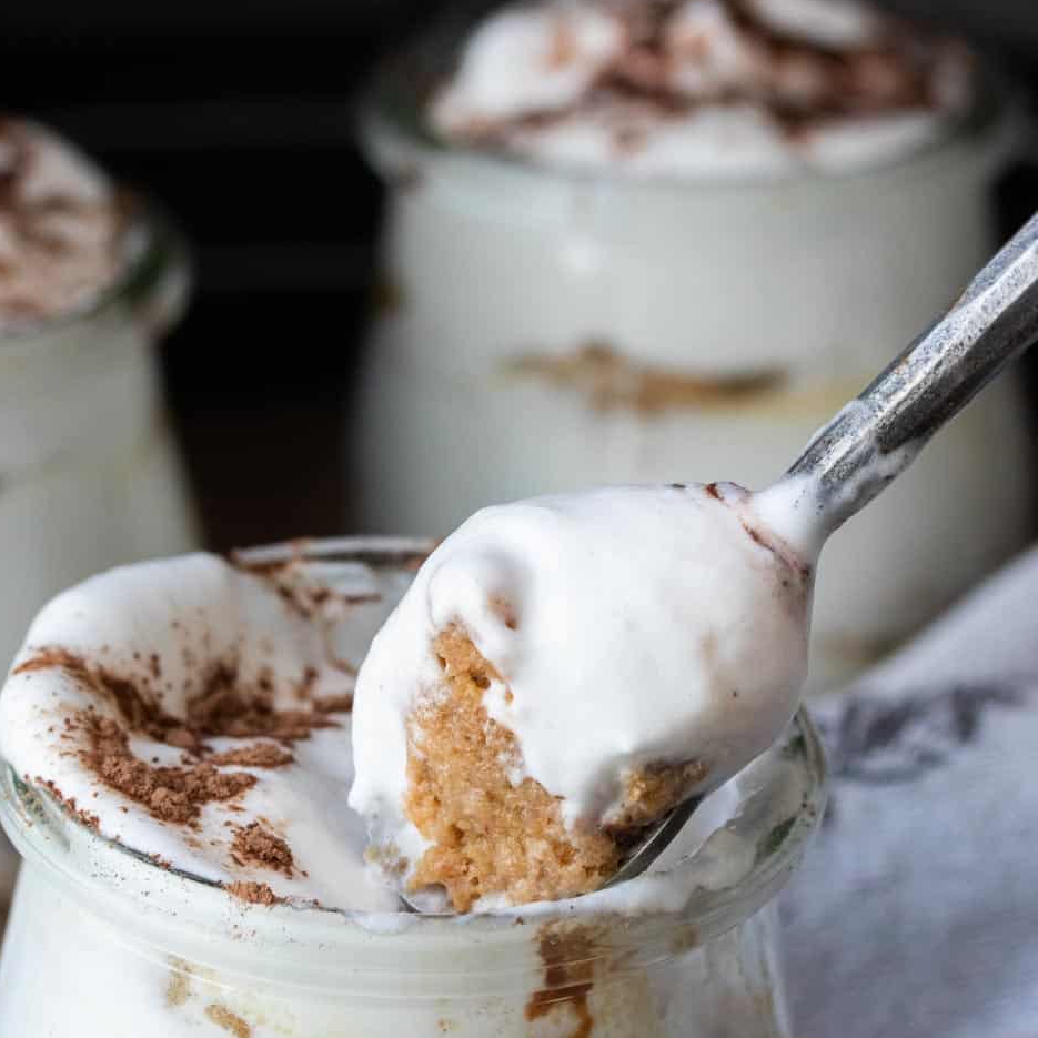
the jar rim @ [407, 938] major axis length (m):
0.06
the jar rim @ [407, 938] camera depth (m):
0.29
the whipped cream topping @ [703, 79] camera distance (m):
0.45
